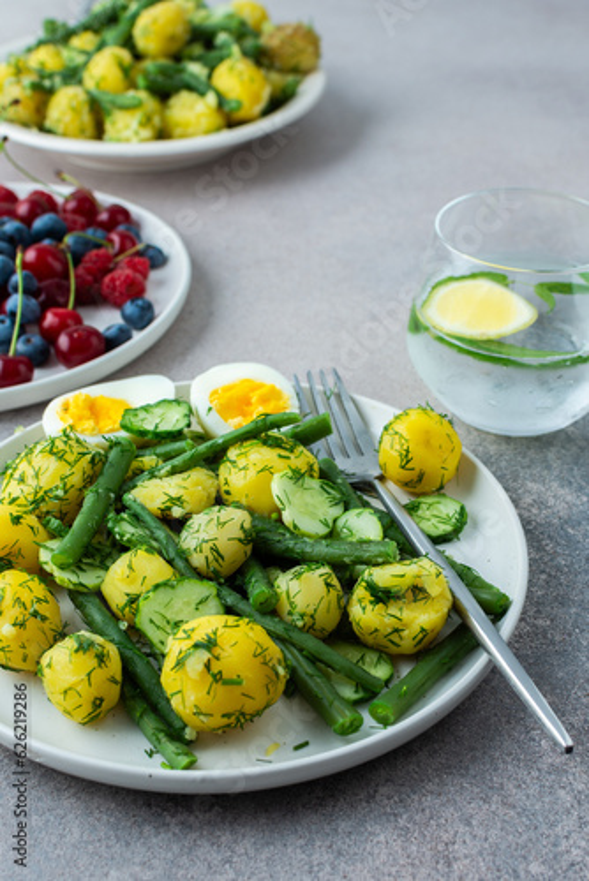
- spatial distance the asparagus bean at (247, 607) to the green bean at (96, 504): 2.8 inches
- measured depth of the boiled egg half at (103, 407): 22.1 inches
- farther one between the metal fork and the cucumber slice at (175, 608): the metal fork
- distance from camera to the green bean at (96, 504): 19.3 inches
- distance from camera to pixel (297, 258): 29.8 inches
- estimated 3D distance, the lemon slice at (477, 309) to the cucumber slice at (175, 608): 7.8 inches
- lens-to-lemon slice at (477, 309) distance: 22.3 inches
